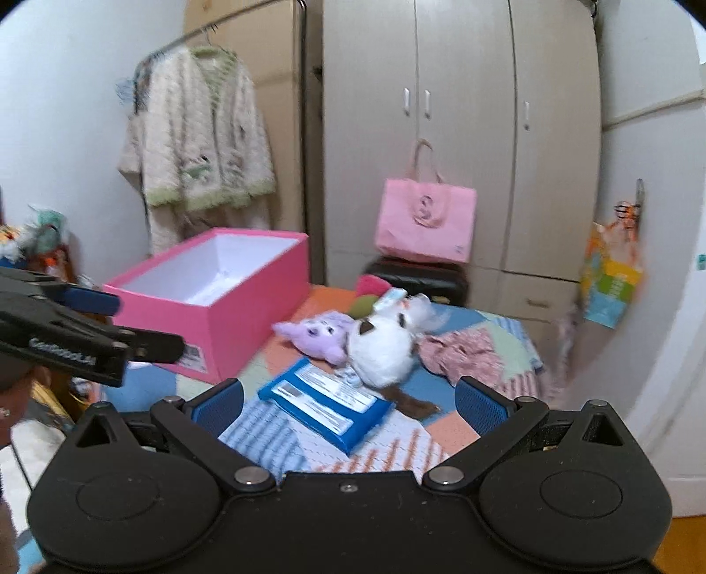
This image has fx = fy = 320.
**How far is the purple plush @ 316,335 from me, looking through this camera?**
41.5 cm

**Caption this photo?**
A robot gripper faces a bed with soft toys and an open box in a bedroom.

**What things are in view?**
An open pink box, plush toys, a blue packet, a pink bag, a black case, hanging clothes and a wardrobe are in view.

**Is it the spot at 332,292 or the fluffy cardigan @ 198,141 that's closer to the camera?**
the spot at 332,292

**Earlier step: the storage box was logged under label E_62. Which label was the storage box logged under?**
E_62

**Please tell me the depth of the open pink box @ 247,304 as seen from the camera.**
39.5 cm

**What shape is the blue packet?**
Flat and rectangular

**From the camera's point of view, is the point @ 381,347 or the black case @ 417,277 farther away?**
the black case

